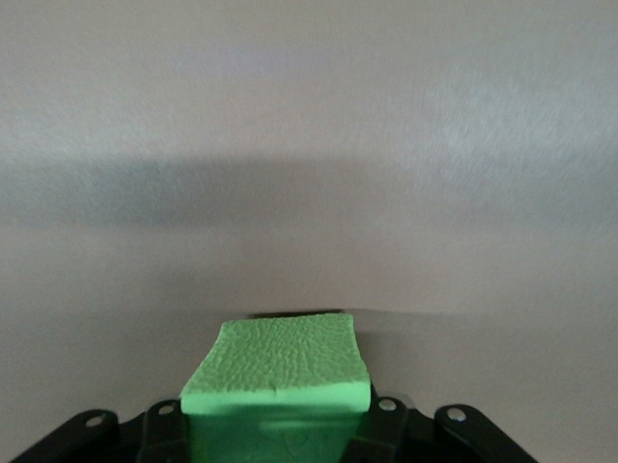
Operator: How much distance separates the camera from the green block at (280, 381)? Write numbers in words.
Robot: Five inches.
Operator: The spot at pixel (338, 96) from the green block at (280, 381), distance? Write numbers in words.
Robot: Four inches.
Operator: Has the spot at pixel (393, 436) got more than 1.7 inches of space between it and the camera?
Robot: Yes.
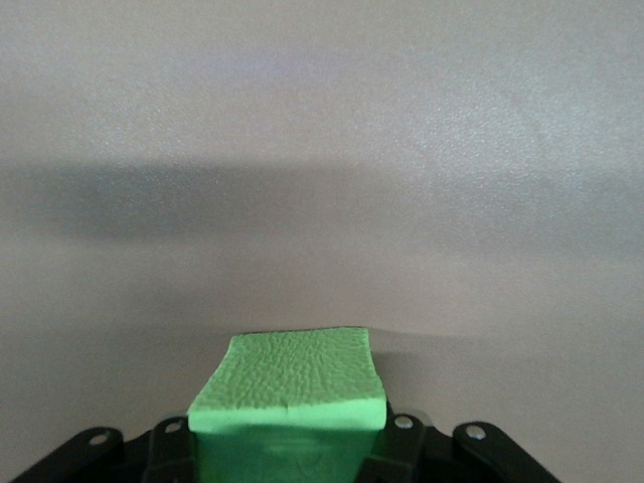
Operator: How much distance separates the camera from the green block at (290, 397)? Write numbers in words.
Robot: Five inches.
Operator: The green block at (290, 397) from the spot at pixel (166, 70), distance? Write numbers in words.
Robot: Five inches.
Operator: Has the spot at pixel (358, 332) got more than 13 inches of space between it and the camera?
Robot: No.
